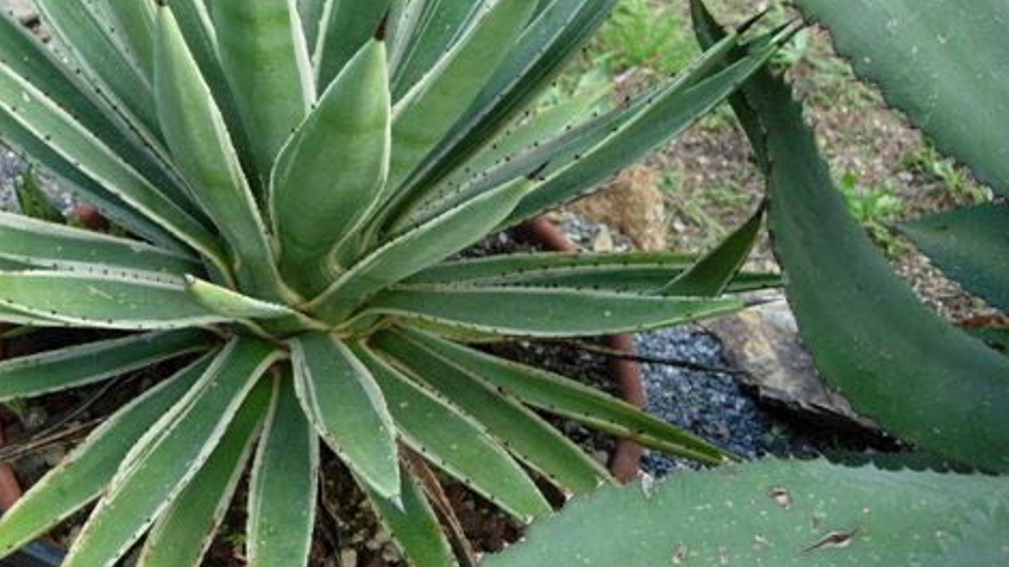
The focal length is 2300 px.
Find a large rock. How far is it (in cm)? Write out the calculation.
Pixel: (782, 366)
Endpoints: (724, 316), (879, 430)
Apparent size = sqrt((879 - 724)**2 + (430 - 316)**2) = 192 px
Actual size ~ 10.9 cm
Depth = focal length * actual size / apparent size = 2300 * 10.9 / 192 = 130.6 cm
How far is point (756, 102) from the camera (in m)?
0.996
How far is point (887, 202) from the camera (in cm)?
145.5
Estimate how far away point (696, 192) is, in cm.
147.2
